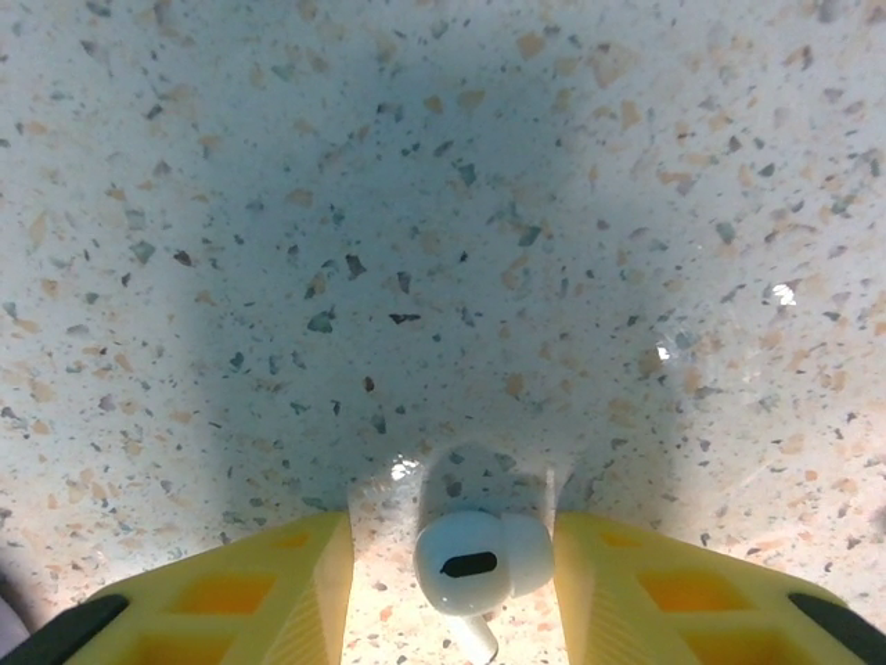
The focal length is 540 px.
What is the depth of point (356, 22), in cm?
6.4
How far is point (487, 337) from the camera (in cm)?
7.9
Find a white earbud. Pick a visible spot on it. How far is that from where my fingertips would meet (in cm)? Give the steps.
Where the fingertips would meet: at (453, 539), depth ≈ 9.3 cm
White earbud: at (475, 560), depth ≈ 7.9 cm
Ahead = object depth − fingertip depth = 7.9 − 9.3 = -1.4 cm
Right of the fingertips ≈ 0.3 cm
Down from the fingertips ≈ -0.2 cm
Straight-line distance = √(ahead² + right² + down²) = √((-1.4)² + 0.3² + (-0.2)²) = 1.4 cm
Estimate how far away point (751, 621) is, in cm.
5.8
